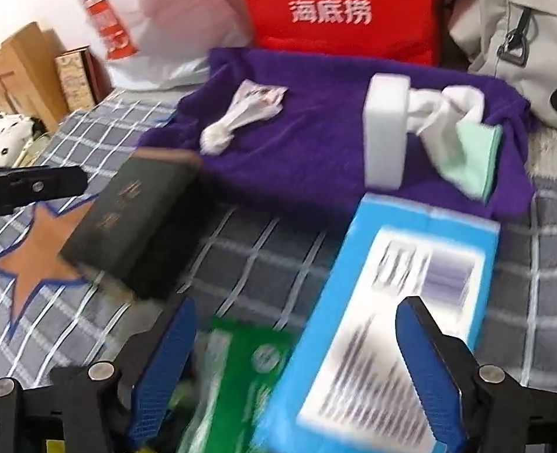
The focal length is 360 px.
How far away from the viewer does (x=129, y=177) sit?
0.276 m

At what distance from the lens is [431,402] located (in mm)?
79

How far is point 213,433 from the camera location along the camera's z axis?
18.6 cm

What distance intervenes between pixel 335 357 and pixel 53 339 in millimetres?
252

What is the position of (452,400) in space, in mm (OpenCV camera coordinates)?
(39, 41, 69)

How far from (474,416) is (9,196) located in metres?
0.195

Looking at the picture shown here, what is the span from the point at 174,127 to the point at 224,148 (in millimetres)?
59

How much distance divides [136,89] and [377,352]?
50.2 centimetres

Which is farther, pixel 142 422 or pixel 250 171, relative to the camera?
pixel 250 171

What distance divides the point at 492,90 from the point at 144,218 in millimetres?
333

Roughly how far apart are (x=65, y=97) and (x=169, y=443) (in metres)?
0.980

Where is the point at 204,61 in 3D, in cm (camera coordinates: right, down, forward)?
(-9.8, -21.2, 42.6)

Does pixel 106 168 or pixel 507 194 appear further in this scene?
pixel 106 168

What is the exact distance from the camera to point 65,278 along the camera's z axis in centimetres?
30.6

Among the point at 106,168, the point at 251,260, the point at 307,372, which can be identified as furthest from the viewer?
the point at 106,168

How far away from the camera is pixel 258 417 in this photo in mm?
197

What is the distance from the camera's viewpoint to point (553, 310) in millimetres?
189

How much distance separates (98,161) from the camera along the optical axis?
0.413m

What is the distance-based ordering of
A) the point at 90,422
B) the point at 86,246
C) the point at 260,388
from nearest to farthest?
the point at 90,422 < the point at 260,388 < the point at 86,246

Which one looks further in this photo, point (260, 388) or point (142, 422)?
point (260, 388)

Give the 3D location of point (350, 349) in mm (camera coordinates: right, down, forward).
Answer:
(34, 60, 164)

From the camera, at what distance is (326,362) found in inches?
6.43

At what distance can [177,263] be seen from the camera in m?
0.273
